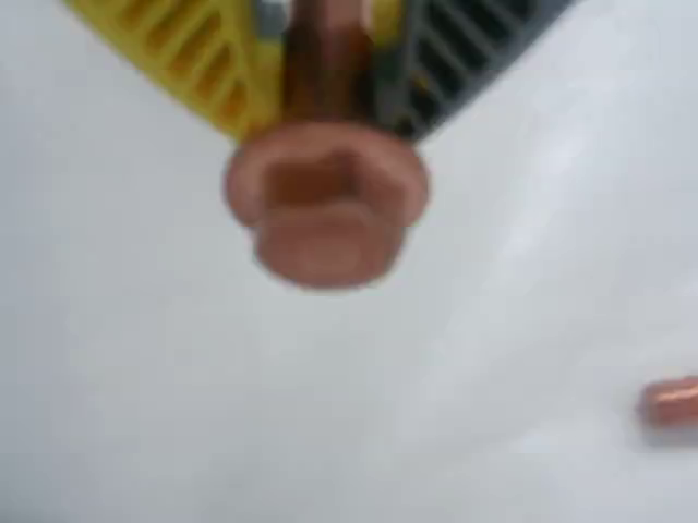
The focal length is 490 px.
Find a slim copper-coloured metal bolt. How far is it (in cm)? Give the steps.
Location: (670, 402)
Edges: (669, 380), (669, 426)
Apparent size = 426 - 380 = 46 px
True size ~ 2.1 cm
Depth = focal length * true size / apparent size = 490 * 2.1 / 46 = 22.4 cm
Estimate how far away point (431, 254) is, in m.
0.226
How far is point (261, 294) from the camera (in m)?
0.235
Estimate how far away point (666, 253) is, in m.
0.220
